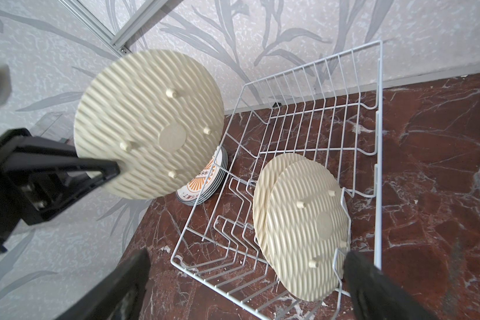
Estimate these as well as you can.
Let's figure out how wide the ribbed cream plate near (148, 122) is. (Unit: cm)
14.1
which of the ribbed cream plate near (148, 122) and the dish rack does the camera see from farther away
dish rack
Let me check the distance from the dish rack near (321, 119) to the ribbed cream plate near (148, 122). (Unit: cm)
40.3
